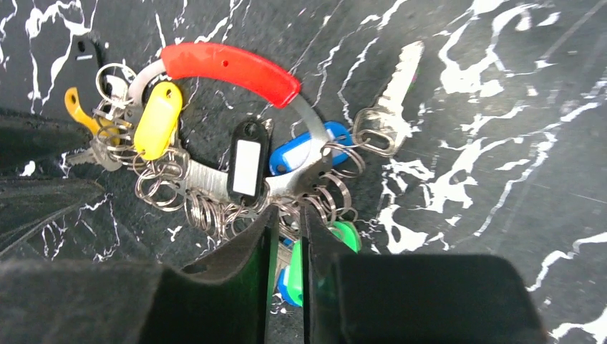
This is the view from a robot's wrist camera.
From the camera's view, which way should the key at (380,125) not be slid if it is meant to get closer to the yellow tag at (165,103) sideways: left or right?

right

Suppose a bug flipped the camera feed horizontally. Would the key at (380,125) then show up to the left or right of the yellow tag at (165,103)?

left

